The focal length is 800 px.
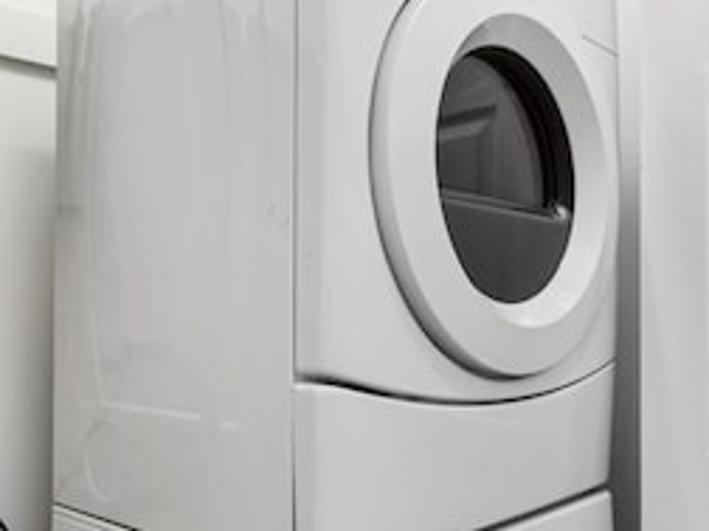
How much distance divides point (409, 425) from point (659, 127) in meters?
0.72

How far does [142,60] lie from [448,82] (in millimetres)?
409

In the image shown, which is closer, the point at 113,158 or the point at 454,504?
the point at 454,504

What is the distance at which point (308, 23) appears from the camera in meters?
0.86

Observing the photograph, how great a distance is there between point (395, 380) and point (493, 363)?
6.5 inches

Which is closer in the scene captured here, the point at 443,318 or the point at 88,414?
the point at 443,318

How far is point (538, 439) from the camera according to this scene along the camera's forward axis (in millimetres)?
1104

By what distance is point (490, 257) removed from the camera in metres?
1.06

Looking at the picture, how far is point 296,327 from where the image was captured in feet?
2.79

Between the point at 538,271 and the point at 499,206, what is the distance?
0.42 feet

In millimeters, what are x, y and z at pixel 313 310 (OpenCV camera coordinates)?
(-39, 49, 837)

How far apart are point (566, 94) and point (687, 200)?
27cm

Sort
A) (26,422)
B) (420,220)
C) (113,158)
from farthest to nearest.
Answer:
(26,422) → (113,158) → (420,220)

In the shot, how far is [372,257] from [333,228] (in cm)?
6

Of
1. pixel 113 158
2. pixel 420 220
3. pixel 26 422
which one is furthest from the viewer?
pixel 26 422

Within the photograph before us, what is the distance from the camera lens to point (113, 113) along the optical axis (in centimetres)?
115

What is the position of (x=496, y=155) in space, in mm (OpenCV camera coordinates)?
(208, -155, 1138)

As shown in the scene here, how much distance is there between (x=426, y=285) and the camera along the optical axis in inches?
35.4

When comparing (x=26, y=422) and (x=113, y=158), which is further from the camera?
(x=26, y=422)

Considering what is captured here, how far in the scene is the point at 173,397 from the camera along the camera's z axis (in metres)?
1.02

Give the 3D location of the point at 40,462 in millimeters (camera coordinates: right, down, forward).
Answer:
(-527, 339, 1398)

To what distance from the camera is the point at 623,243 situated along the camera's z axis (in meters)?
1.56

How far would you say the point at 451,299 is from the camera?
3.05 feet
